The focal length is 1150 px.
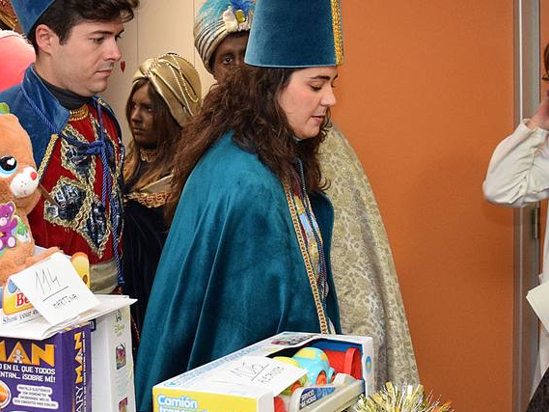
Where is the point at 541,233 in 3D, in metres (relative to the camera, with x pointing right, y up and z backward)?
(1.03, -0.11, -4.53)

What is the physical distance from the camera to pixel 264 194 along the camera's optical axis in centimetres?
229

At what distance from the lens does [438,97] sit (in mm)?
4391

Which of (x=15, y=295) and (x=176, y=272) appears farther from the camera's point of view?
(x=176, y=272)

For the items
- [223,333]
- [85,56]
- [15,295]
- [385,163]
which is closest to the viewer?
[15,295]

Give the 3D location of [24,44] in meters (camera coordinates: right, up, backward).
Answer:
(-0.73, 0.47, -3.31)

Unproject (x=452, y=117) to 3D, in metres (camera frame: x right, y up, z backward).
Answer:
(0.67, 0.34, -4.43)

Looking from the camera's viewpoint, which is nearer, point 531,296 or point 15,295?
point 15,295

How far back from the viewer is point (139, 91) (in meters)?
4.08

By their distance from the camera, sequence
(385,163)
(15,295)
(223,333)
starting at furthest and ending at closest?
(385,163), (223,333), (15,295)

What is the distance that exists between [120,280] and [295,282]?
2.29 feet

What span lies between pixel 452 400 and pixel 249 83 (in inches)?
91.2

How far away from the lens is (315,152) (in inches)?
102

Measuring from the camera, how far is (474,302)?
4506 millimetres

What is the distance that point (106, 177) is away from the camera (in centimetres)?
278

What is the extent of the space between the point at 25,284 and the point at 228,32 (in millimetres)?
2067

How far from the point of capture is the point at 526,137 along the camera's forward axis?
13.0 feet

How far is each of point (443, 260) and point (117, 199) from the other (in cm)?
194

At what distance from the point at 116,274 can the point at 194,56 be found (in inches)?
75.7

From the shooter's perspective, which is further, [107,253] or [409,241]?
[409,241]

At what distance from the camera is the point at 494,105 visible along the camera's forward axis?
4.52 m

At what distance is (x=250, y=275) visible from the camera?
2.22m

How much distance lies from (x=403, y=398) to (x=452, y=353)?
8.68 feet
